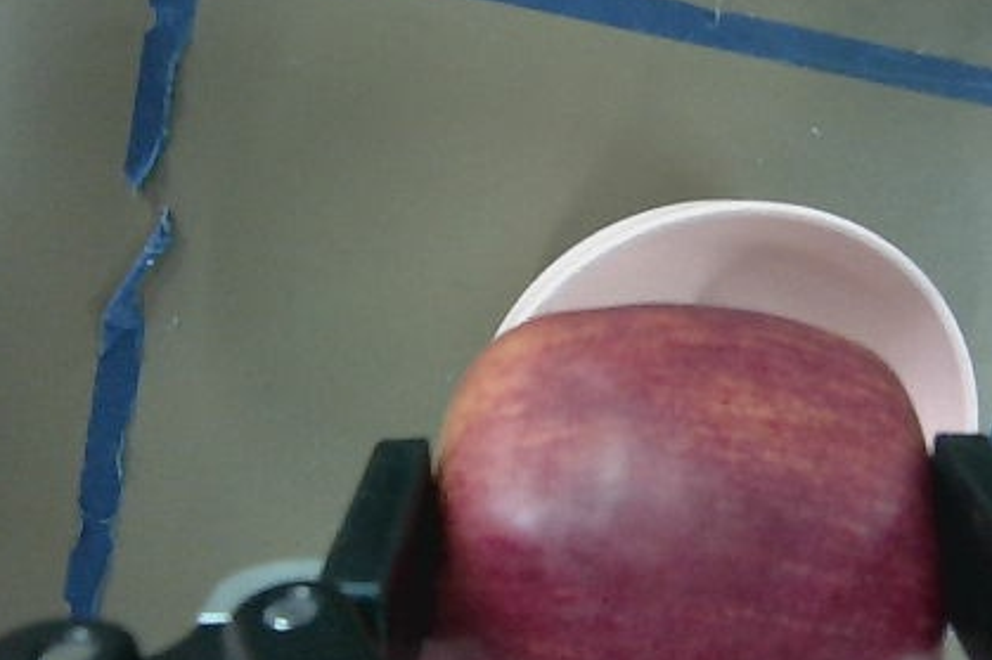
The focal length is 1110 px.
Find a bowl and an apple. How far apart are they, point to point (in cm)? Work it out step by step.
Bowl: at (787, 259), depth ≈ 26.5 cm
Apple: at (692, 611), depth ≈ 12.8 cm
Offset in the image plane ≈ 5.0 cm
Depth offset = 26.5 - 12.8 = 13.7 cm
Distance = sqrt(offset in the image plane^2 + depth offset^2) = sqrt(5.0^2 + 13.7^2) = 14.6 cm
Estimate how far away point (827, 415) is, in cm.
14.1
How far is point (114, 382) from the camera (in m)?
0.27
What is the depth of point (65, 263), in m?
0.26
